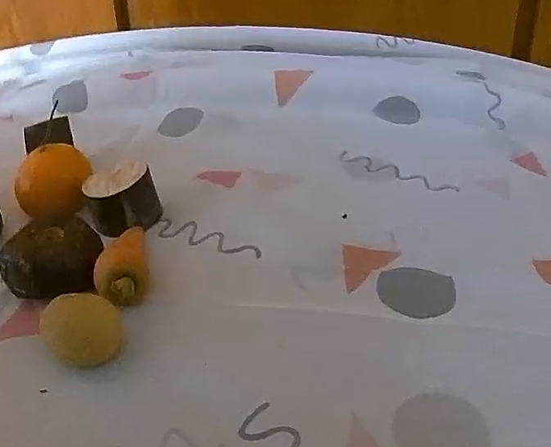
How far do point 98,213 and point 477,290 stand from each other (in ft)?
0.532

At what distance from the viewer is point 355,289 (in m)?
0.185

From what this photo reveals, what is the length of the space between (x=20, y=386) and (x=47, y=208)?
10.6 centimetres

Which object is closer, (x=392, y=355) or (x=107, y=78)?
(x=392, y=355)

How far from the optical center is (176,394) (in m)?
0.144

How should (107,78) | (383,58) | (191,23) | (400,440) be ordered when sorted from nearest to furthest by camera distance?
(400,440) → (107,78) → (383,58) → (191,23)

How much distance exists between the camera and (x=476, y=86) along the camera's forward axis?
31.1 cm

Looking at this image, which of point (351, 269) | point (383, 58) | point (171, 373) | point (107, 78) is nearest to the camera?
point (171, 373)

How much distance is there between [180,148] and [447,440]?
0.726 ft

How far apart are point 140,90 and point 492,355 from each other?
0.287 m

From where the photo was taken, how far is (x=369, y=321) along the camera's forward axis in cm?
17.1

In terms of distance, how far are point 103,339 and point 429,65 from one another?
37.3cm

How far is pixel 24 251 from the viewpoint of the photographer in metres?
0.179

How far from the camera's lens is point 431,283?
0.188 meters

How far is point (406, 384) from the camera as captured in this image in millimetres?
146

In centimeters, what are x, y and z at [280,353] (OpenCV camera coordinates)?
(0.2, 4.1, 15.8)

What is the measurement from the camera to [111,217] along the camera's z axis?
0.710ft

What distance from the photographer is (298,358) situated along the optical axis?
0.156 metres

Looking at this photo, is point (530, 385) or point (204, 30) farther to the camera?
point (204, 30)

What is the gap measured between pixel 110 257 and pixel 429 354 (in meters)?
0.115

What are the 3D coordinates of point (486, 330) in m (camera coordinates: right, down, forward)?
(0.075, 0.035, 0.166)

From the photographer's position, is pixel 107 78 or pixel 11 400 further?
pixel 107 78

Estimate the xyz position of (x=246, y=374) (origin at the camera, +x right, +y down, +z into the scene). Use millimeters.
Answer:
(-9, 46, 151)
